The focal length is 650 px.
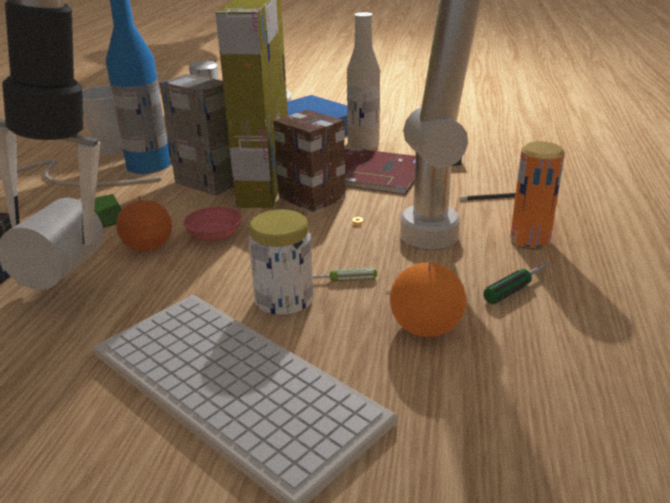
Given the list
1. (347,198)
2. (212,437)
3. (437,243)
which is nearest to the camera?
(212,437)

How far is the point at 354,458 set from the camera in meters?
0.552

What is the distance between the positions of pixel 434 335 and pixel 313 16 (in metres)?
1.928

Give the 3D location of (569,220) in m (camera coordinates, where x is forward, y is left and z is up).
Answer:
(0.931, -0.335, 0.044)

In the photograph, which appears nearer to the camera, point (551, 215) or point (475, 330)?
point (475, 330)

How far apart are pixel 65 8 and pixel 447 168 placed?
18.47 inches

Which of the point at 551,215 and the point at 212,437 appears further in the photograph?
the point at 551,215

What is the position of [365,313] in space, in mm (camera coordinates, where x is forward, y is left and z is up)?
(745, -35, -70)

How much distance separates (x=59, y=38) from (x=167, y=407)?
0.369 m

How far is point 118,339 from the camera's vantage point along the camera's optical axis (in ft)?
2.246

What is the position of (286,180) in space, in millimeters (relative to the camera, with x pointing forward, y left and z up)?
(986, 73, 107)

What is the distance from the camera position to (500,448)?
564mm

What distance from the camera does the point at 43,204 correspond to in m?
1.016

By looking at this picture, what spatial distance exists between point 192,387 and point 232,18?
494 millimetres

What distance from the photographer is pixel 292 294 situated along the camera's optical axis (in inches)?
28.56

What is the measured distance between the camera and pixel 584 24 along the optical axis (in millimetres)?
2122

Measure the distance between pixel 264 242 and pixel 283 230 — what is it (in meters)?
0.025

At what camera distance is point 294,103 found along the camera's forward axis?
1312 millimetres

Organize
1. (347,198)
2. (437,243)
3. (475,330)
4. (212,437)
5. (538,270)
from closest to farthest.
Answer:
(212,437) → (475,330) → (538,270) → (437,243) → (347,198)

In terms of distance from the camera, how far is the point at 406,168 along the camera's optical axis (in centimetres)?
108.5

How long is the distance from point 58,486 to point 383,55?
1.519 m

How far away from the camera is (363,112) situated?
3.800 feet

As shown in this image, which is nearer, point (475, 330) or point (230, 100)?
point (475, 330)
